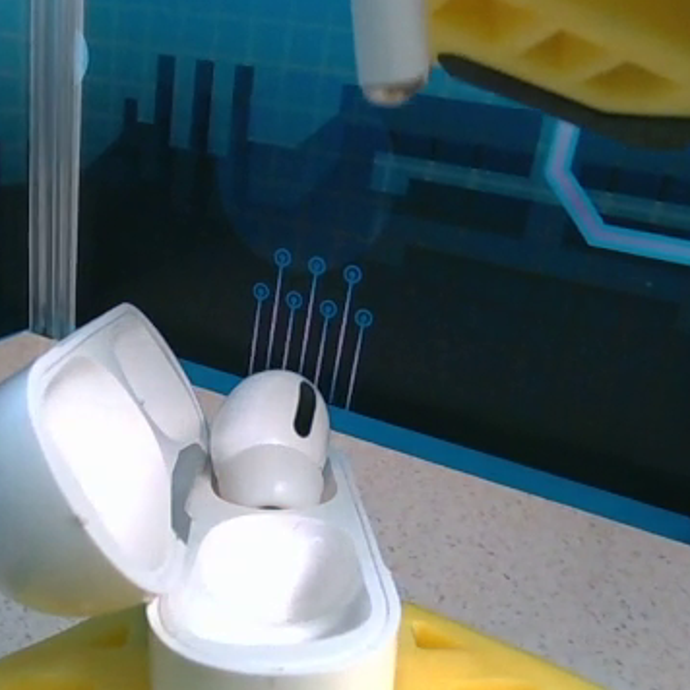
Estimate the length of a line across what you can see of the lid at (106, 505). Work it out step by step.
True size ≈ 2.1 cm
Opposite edges: (17, 376), (165, 590)
Apparent size = √((165 − 17)² + (590 − 376)²) = 260 px
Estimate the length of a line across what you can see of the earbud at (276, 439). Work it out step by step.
True size ≈ 1.4 cm
Opposite edges: (210, 439), (328, 439)
Apparent size = 328 − 210 = 118 px
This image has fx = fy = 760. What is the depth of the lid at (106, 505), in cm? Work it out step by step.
Depth = focal length × true size ÷ apparent size = 760 × 2.1 ÷ 260 = 6.1 cm
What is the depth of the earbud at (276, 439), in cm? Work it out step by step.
Depth = focal length × true size ÷ apparent size = 760 × 1.4 ÷ 118 = 9.0 cm
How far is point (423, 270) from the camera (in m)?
0.679
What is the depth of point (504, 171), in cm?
62.3
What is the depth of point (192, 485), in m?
0.080
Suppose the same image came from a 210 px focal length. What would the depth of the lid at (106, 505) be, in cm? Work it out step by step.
Depth = focal length × true size ÷ apparent size = 210 × 2.1 ÷ 260 = 1.7 cm
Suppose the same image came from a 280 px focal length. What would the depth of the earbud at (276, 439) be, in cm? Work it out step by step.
Depth = focal length × true size ÷ apparent size = 280 × 1.4 ÷ 118 = 3.3 cm
